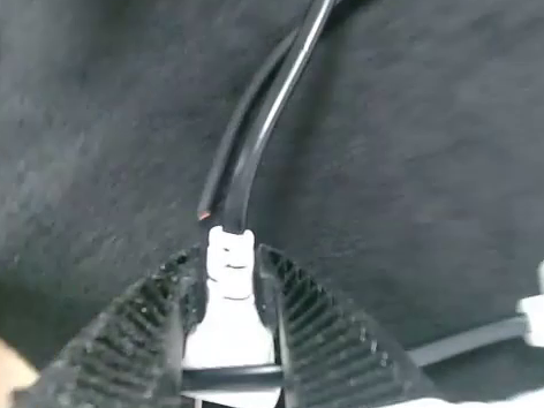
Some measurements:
Can you estimate how far pixel (514, 158) is from the white two-prong plug @ (229, 335), in millimeters?
87
distance camera the white two-prong plug @ (229, 335)
In millimeters, please.
117
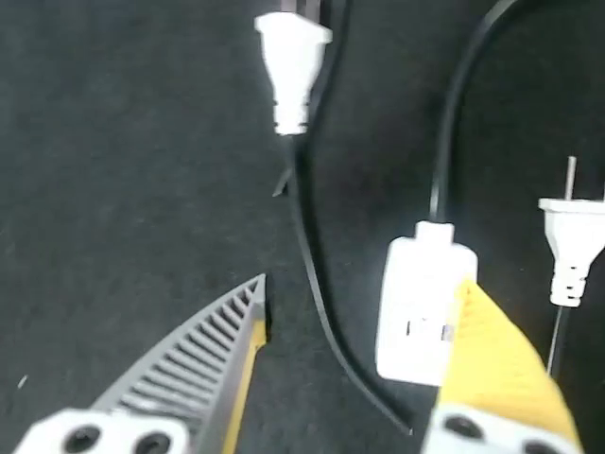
Can you estimate how far pixel (296, 246) is from the white outlet socket @ (421, 313), in millimeters?
54
distance camera the white outlet socket @ (421, 313)
In millimeters, please.
144
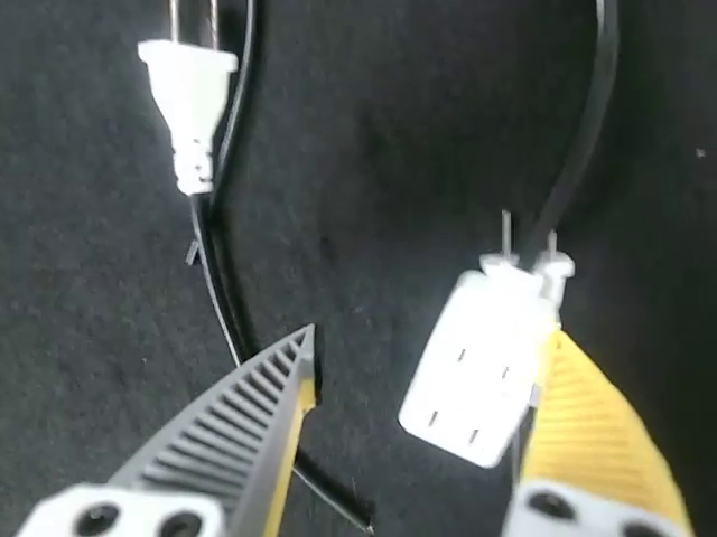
Can you estimate how far pixel (351, 425) is from pixel (689, 373), in millimeters?
107
distance camera the white two-prong plug block @ (476, 363)
In millimeters, please.
130
